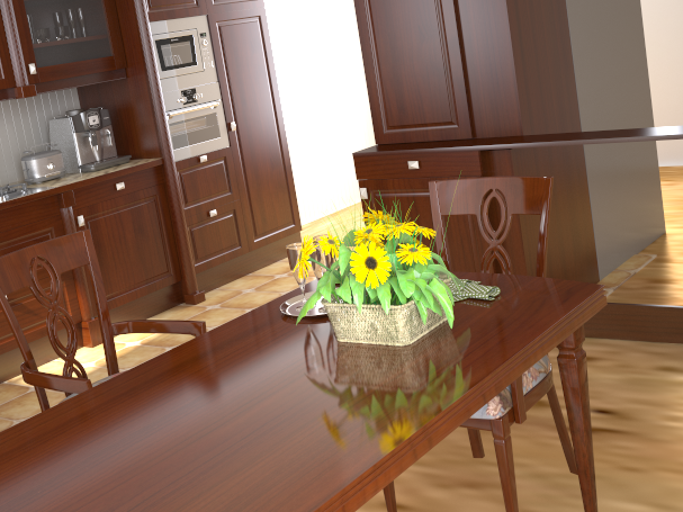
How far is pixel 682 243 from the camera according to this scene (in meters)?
5.11

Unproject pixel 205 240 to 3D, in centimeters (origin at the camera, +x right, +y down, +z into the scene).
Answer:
(-76, -9, 557)

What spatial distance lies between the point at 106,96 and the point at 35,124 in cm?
41

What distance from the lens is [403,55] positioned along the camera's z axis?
4.26m

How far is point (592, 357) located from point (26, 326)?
101 inches

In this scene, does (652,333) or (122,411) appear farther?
(652,333)

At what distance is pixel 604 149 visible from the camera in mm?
4724

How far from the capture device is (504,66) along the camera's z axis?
4021 mm

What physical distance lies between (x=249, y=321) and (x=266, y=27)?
4020 millimetres

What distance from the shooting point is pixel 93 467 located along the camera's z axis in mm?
1571

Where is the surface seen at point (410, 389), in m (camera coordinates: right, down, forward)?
(0.11, 0.22, 1.68)

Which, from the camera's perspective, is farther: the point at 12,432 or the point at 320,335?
the point at 320,335

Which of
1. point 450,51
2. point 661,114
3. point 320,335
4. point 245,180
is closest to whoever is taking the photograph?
point 320,335

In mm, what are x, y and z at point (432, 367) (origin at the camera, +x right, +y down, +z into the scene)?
(159, 193, 1764)

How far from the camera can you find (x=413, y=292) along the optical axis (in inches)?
73.3

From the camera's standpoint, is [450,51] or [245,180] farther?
[245,180]

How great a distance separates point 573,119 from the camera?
4.44m

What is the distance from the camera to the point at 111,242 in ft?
16.5

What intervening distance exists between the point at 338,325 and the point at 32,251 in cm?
94

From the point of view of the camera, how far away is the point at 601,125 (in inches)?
185

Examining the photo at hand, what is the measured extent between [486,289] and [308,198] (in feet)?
16.8

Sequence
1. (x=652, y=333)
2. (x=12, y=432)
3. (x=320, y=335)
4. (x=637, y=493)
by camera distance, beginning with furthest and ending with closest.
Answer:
1. (x=652, y=333)
2. (x=637, y=493)
3. (x=320, y=335)
4. (x=12, y=432)

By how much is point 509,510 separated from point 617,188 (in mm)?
2964
